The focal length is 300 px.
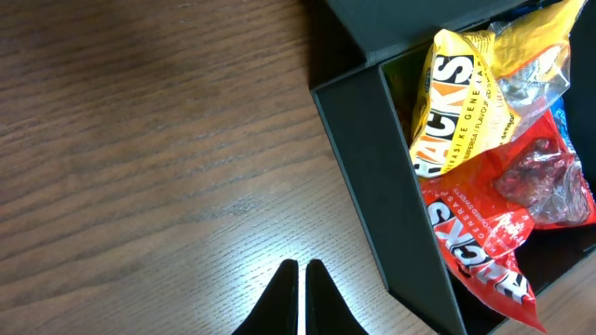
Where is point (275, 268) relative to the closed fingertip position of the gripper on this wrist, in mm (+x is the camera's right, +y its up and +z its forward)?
(-17, -39, 126)

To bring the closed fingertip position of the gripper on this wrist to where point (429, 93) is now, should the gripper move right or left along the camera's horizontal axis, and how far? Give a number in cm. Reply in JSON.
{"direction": "right", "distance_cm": 6.8}

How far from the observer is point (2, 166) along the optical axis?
0.163 metres

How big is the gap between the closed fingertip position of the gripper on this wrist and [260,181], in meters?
0.121

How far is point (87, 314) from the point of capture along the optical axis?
0.604 feet

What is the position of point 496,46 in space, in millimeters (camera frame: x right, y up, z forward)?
(128, 80, 195)

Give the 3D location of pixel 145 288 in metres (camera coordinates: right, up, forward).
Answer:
(-0.100, -0.078, 0.193)

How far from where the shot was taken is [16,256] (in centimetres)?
16.9

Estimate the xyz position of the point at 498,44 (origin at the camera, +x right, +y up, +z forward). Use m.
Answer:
(0.128, 0.080, 0.194)

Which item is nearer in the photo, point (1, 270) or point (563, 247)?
point (1, 270)

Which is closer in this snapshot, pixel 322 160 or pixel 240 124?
pixel 240 124

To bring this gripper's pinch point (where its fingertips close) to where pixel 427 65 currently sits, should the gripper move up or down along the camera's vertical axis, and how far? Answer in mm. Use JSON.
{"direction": "up", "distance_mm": 85}

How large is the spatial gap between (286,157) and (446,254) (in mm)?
123

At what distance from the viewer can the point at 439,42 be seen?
14.2 centimetres

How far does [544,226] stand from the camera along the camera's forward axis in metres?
0.221

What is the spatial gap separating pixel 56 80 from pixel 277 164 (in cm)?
13.7

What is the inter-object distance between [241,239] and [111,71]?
132mm

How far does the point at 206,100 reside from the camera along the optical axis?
19.4 cm

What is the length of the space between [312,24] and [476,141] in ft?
0.433

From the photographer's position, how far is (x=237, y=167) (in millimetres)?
205

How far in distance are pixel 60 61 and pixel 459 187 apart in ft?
0.820

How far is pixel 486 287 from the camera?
191 millimetres

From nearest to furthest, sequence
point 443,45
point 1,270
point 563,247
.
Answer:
point 443,45 → point 1,270 → point 563,247

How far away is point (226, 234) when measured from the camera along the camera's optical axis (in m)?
0.207

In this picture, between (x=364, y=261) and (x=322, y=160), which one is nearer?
(x=322, y=160)

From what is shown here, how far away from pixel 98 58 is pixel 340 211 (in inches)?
7.34

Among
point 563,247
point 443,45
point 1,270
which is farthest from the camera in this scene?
point 563,247
